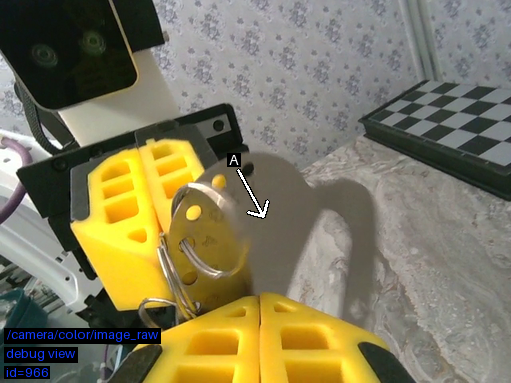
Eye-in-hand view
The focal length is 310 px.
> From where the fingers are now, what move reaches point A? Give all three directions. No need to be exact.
Right by 0.00 meters, then up by 0.03 meters, then forward by 0.01 meters
